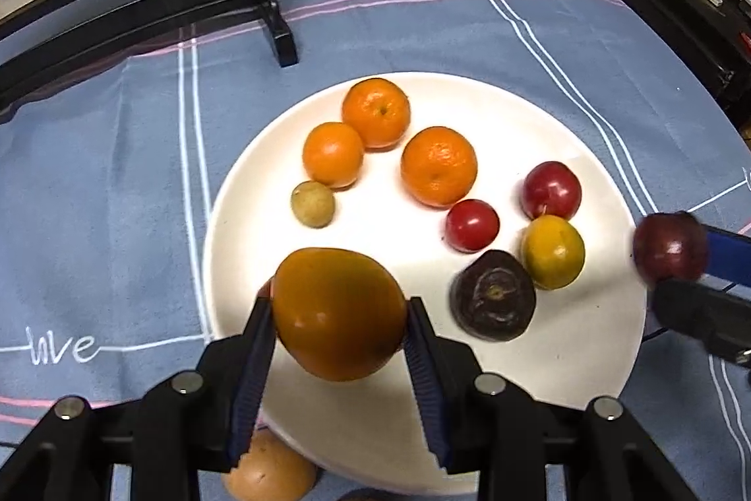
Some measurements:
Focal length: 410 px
(1) How wide does the hand have to open to take the deep orange fruit located at x=331, y=154?
Solution: 0.035 m
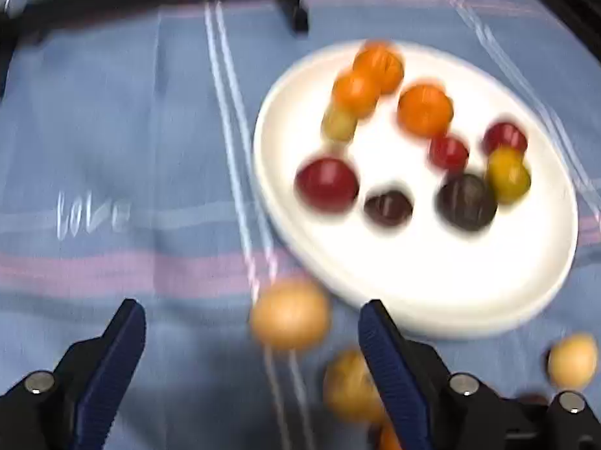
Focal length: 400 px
(2) How wide does the hand have to open to take the pale round fruit located at x=291, y=309?
Solution: 0.044 m
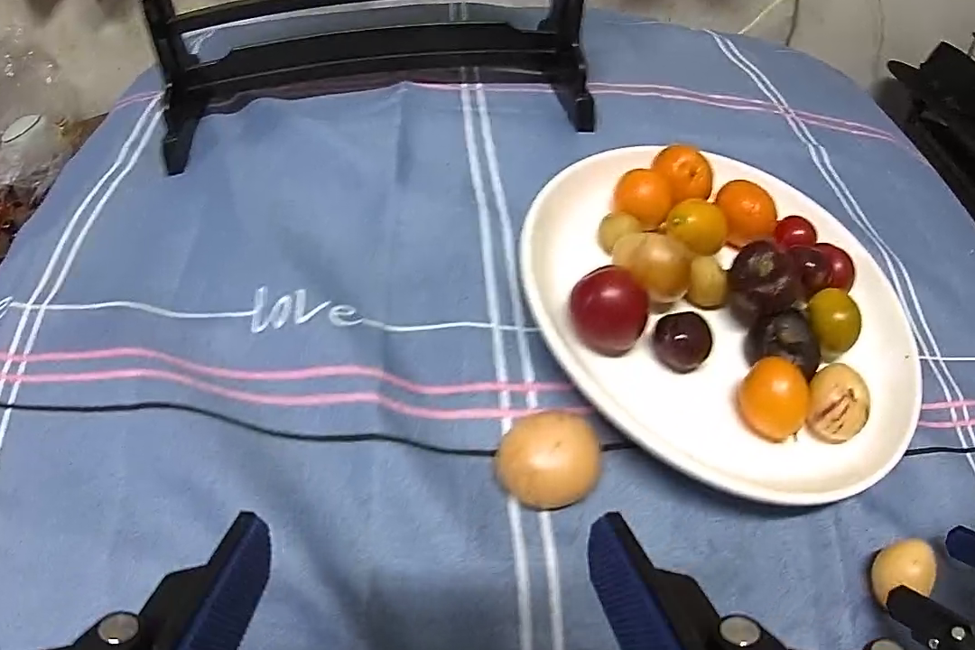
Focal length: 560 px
(3) How wide does the hand have to open to take the tan round fruit located at x=550, y=459?
Solution: 0.045 m
